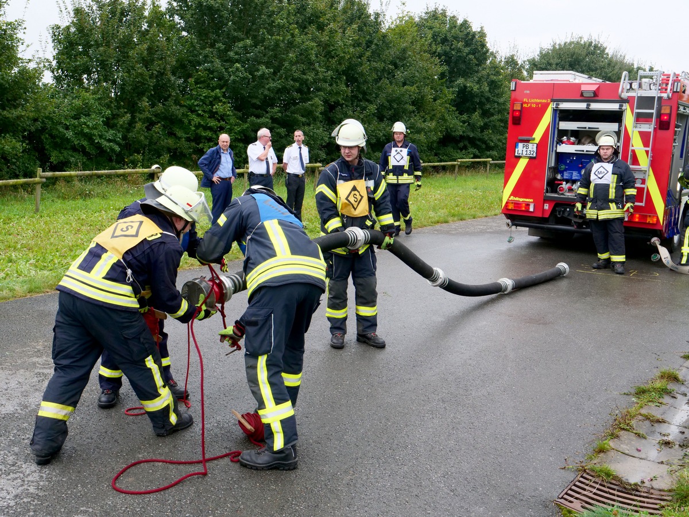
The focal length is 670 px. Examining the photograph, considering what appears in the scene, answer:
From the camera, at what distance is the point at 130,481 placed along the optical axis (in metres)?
3.42

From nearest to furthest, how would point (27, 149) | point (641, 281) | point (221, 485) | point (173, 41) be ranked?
1. point (221, 485)
2. point (641, 281)
3. point (27, 149)
4. point (173, 41)

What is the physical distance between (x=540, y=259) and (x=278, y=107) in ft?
45.8

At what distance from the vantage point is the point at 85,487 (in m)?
3.35

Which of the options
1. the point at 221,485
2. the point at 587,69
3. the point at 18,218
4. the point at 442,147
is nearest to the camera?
the point at 221,485

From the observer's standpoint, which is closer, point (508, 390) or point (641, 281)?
point (508, 390)

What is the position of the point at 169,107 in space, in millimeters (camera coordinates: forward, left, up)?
(19484, 5130, 4425)

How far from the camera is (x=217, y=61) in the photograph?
20.4 m

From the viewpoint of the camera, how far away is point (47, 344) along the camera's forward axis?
539 centimetres

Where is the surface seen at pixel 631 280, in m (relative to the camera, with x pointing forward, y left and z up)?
(8.86, -3.82, -0.29)

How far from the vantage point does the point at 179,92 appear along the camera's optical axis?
20.1m

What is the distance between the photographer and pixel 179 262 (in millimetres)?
3793

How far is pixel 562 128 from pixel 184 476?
9.06 m

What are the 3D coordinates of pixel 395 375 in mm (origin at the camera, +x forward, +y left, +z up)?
(5125, -395, -903)

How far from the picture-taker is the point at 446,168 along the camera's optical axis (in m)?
29.1

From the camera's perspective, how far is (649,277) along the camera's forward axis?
912cm

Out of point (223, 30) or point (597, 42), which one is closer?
point (223, 30)

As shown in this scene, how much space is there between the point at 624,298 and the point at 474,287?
1.98 metres

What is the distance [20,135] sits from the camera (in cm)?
1522

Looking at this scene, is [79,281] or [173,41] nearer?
[79,281]

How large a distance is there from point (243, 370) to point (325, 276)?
1.64 meters

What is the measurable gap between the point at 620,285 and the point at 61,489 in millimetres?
7197

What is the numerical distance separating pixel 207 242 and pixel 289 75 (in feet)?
60.4
